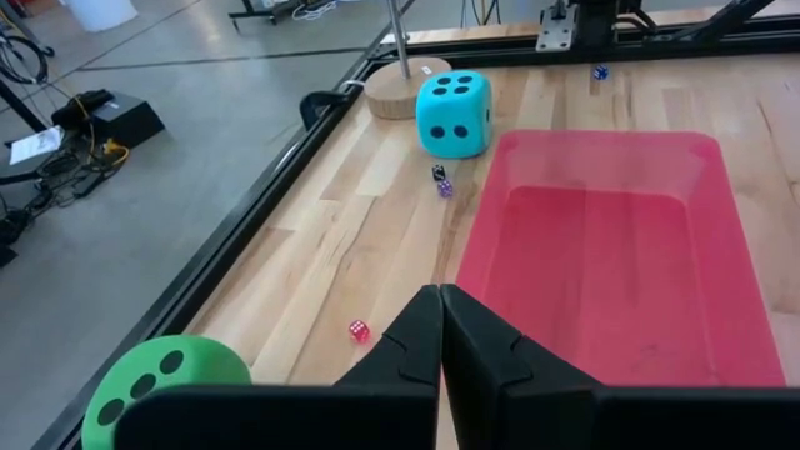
<question>If you scatter-plot the objects' pixel coordinates on matplotlib's default y-up axes without inverting them, which of the teal die seen at (454,100) or the tiny purple die seen at (445,188) is plotted lower?</question>
<answer>the teal die</answer>
<question>Which way, rightward or leftward in the camera's view, must the bright green die seen at (170,361) be slid to knock into the teal die seen at (454,100)?</question>
<answer>rightward</answer>
<question>If I tell someone to run a cable straight from the camera to one object, which needs less cable, the tiny purple die seen at (445,188) or the bright green die seen at (170,361)?</question>
<answer>the bright green die</answer>
<question>Asked to hand over the right-hand one of the two as seen in the picture, which would you give, the teal die seen at (454,100) or the bright green die seen at (170,361)?</question>
<answer>the teal die</answer>
